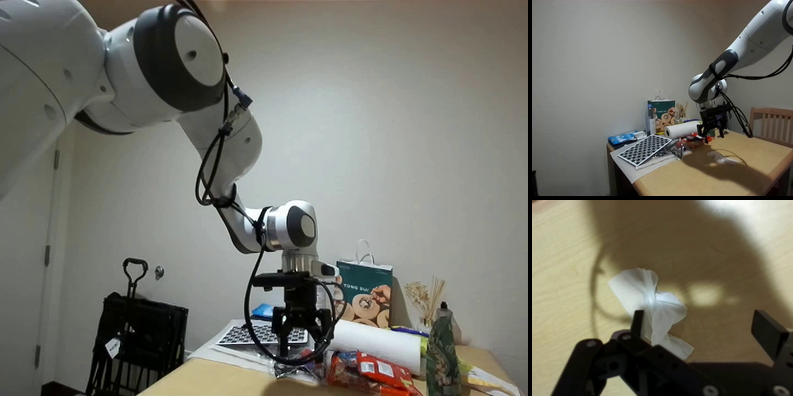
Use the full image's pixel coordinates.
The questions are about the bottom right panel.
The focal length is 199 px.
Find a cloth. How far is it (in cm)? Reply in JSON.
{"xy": [665, 314], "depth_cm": 30.2}
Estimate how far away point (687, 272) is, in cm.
28.7
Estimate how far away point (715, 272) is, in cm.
28.0
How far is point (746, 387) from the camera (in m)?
0.081
